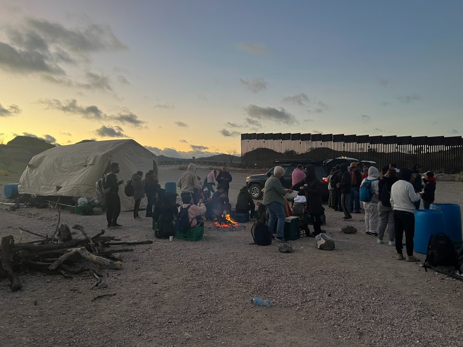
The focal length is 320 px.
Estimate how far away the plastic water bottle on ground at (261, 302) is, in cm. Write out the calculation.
Edge pixels: (250, 300), (270, 304)
Physical size ≈ 26.5 cm
Size in pixels = √((270 - 250)² + (304 - 300)²) = 20 px
Distance = focal length × physical size / size in pixels = 320 × 26.5 / 20 = 424.0 cm
